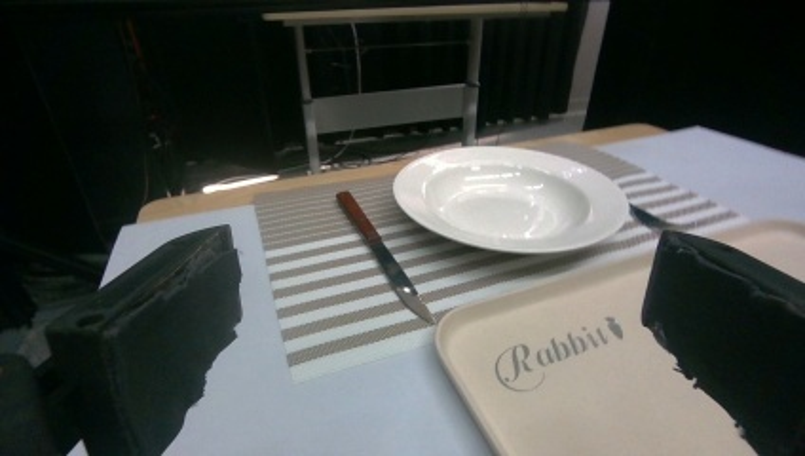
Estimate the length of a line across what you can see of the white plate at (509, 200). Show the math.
Real span ≈ 20.6 cm
Edges: (393, 188), (627, 211)
Span in the image = √((627 - 393)² + (211 - 188)²) = 235 px
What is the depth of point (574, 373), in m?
0.248
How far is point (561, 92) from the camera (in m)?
2.670
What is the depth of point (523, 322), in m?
0.285
